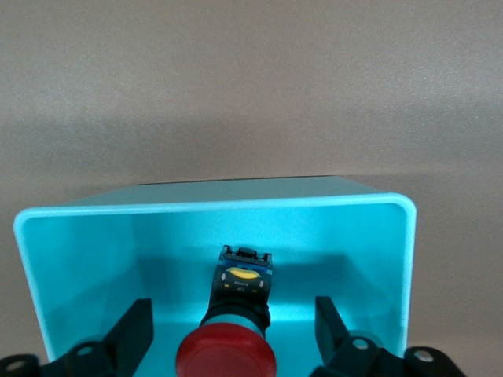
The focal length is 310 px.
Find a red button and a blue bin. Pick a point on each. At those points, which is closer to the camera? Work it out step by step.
Red button: pixel (218, 349), depth ≈ 10.9 cm
Blue bin: pixel (98, 253), depth ≈ 15.4 cm
Compare the depths: 10.9 < 15.4
Closer to the camera: red button
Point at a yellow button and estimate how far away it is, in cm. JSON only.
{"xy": [244, 274], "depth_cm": 14.8}
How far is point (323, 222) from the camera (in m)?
0.18
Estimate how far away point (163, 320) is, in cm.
20.1
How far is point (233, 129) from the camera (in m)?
0.17
